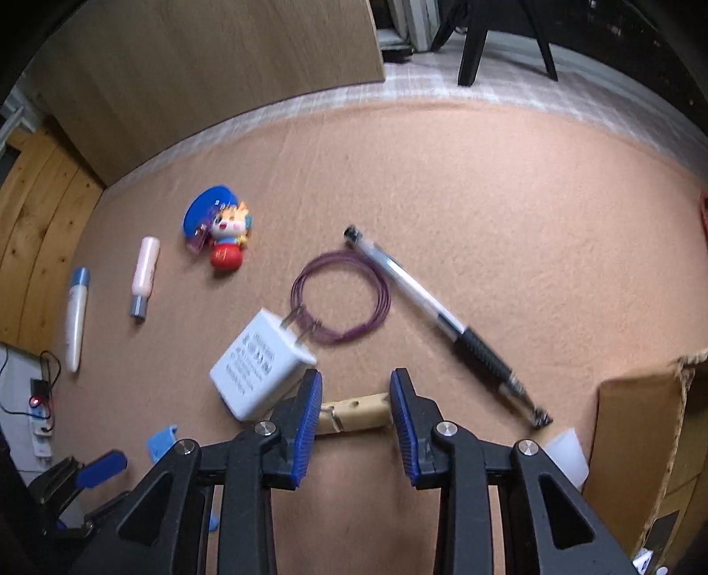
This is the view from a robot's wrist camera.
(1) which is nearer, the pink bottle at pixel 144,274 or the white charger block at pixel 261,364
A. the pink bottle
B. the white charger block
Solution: B.
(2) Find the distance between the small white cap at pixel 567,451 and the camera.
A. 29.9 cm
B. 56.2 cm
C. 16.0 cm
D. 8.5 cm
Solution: D.
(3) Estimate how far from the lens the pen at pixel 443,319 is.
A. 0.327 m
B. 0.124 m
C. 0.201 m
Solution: B.
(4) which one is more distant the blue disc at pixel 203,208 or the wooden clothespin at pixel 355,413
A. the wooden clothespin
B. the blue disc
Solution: B.
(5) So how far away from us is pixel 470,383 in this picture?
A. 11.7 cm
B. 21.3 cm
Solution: A.
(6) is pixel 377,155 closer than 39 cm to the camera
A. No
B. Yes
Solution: B.
